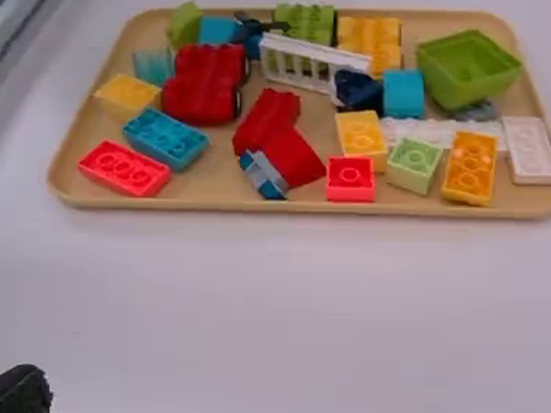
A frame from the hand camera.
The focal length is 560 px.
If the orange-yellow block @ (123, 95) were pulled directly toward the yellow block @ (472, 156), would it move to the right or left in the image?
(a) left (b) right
b
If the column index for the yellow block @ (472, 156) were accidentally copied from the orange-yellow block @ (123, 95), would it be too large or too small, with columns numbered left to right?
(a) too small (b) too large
a
